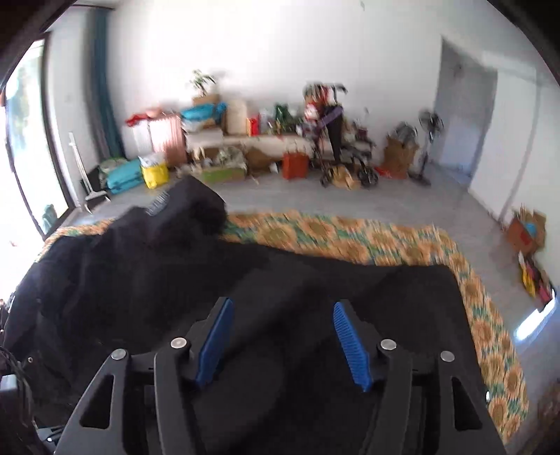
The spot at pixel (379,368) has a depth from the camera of 66 millimetres.
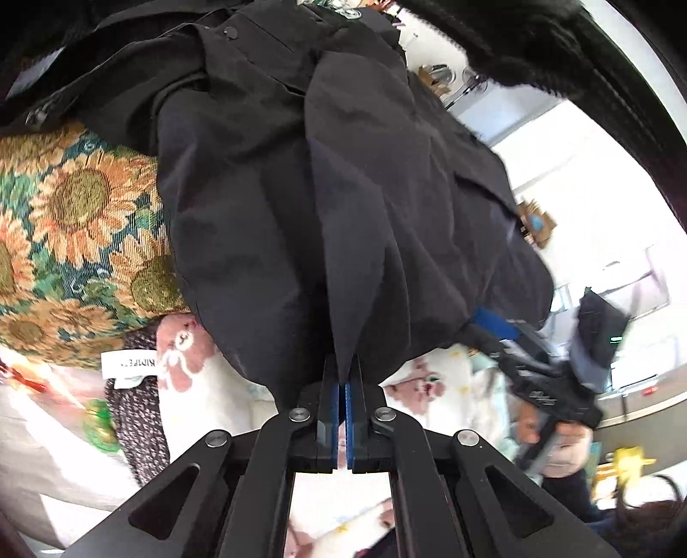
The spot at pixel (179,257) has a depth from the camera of 107 millimetres.
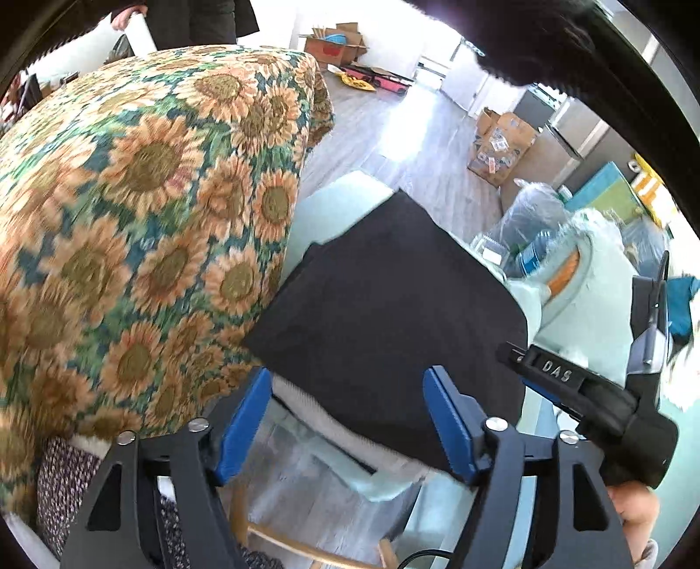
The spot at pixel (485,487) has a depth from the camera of 49 millimetres.
